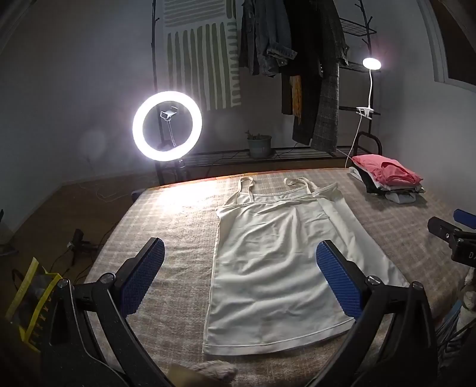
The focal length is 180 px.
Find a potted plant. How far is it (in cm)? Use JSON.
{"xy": [258, 143], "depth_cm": 103.4}
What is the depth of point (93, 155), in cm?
148.8
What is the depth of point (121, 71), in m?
1.082
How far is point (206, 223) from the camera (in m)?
0.454
